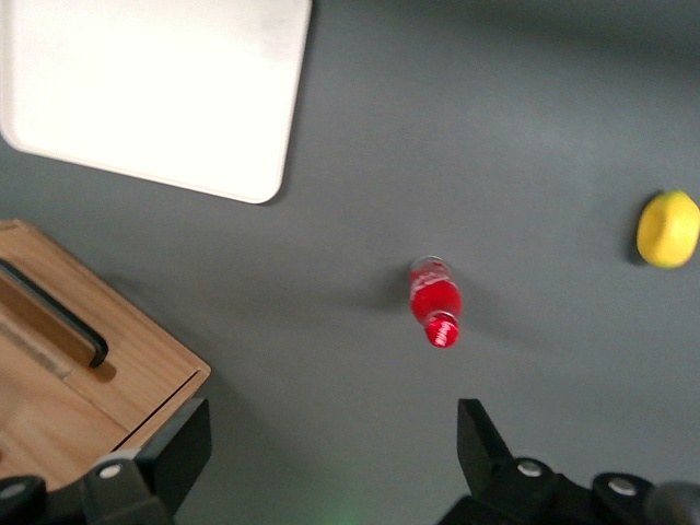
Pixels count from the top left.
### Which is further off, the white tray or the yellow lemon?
white tray

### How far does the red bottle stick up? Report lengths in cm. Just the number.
19

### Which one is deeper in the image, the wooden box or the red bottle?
wooden box

